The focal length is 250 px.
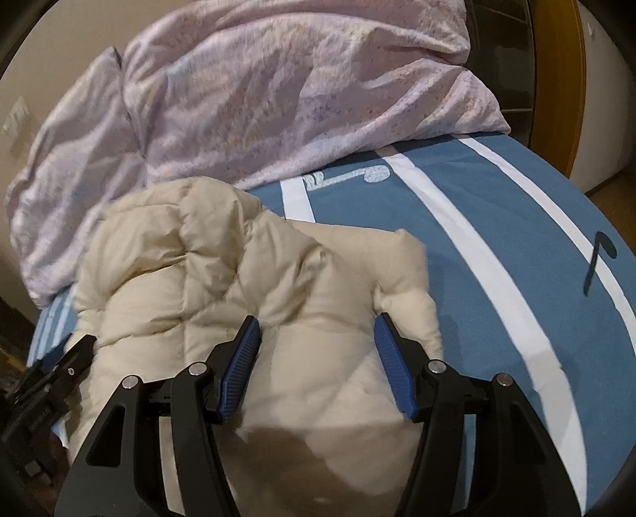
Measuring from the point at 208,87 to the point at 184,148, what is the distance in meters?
0.092

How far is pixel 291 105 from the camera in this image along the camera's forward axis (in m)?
0.251

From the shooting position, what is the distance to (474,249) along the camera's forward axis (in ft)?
0.556

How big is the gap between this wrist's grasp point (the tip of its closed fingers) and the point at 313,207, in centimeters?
15.4

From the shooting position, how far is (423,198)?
22.2 centimetres

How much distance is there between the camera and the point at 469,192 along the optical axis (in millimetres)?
212

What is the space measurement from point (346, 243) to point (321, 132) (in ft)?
0.659

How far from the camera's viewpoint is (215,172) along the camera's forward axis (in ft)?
0.968

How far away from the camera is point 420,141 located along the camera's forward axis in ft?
0.973

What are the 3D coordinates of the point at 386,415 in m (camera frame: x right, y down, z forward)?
(0.025, 0.058, 0.074)

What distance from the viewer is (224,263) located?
0.114 metres

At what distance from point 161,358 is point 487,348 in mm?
184

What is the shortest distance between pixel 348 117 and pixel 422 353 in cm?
26.9

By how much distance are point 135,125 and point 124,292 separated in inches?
13.02

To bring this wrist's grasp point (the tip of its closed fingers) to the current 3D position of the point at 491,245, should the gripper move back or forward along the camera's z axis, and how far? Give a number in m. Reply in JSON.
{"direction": "forward", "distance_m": 0.038}

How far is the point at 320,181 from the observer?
28.1cm

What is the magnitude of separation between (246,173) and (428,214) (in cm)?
23.3

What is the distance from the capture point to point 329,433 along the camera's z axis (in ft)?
0.237

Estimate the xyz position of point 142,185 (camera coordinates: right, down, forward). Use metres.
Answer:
(-0.301, -0.125, 0.327)

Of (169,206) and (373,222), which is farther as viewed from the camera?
(373,222)

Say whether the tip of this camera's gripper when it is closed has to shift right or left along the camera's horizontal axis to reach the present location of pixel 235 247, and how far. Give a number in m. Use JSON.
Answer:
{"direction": "left", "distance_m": 0.042}

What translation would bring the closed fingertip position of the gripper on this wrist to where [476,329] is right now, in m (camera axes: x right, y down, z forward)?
(0.104, 0.010, 0.002)

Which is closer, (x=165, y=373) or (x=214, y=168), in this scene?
(x=165, y=373)

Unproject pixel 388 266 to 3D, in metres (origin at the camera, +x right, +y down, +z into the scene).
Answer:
(0.037, 0.004, 0.125)

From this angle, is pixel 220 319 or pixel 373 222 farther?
pixel 373 222

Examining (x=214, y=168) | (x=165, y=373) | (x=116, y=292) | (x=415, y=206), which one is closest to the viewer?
(x=165, y=373)

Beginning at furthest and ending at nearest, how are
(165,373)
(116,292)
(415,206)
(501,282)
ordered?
(415,206), (501,282), (116,292), (165,373)
